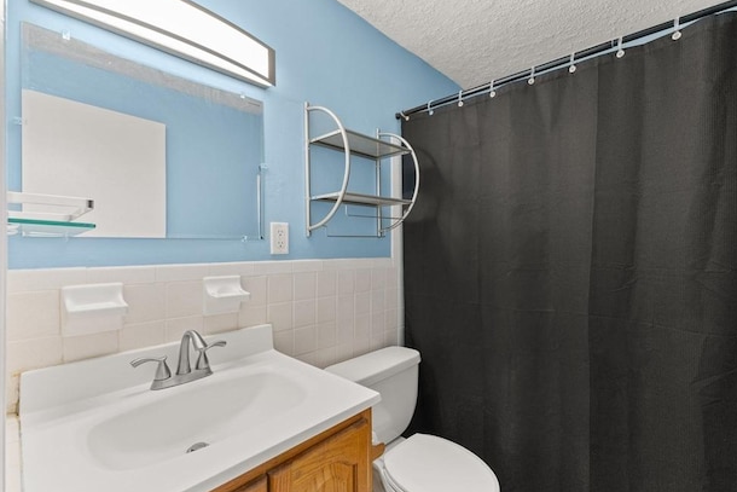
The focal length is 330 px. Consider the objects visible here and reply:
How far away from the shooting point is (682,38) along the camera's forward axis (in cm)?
95

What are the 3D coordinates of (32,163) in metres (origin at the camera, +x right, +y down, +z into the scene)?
(-0.78, -0.19, 0.79)

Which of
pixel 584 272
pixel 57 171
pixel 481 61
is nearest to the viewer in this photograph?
pixel 57 171

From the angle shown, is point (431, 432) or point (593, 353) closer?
point (593, 353)

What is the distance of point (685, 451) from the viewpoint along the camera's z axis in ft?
3.15

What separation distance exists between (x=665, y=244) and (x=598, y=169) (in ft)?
1.02

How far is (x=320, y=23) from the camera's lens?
1.34 m

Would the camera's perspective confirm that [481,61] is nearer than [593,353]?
No

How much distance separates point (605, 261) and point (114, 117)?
1.56 m

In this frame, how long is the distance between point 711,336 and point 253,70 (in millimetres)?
1634

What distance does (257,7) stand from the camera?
116 cm

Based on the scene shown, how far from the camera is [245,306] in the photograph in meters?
1.11

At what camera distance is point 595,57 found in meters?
1.11

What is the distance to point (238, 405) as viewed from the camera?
948 mm

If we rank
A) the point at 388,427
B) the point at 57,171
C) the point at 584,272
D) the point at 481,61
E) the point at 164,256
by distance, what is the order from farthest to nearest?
1. the point at 481,61
2. the point at 388,427
3. the point at 584,272
4. the point at 164,256
5. the point at 57,171

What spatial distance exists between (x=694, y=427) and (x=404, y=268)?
3.82 ft

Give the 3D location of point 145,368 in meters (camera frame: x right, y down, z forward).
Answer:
(-0.60, 0.33, 0.90)

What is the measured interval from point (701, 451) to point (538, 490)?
56 cm

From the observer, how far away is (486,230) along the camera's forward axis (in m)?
1.40

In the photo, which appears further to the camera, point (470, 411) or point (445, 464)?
point (470, 411)

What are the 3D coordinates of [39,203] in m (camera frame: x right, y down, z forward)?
(-0.57, -0.07, 0.58)

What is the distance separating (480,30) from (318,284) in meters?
1.35

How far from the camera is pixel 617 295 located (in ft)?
3.56
